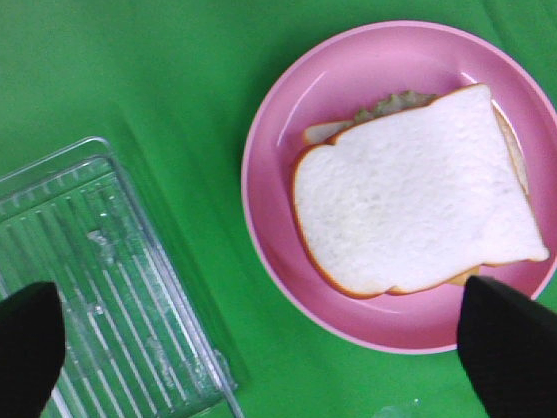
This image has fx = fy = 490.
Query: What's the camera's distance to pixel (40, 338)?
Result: Around 4.2 inches.
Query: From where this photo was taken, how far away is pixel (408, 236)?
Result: Around 12.0 inches.
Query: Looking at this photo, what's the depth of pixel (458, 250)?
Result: Close to 12.1 inches.
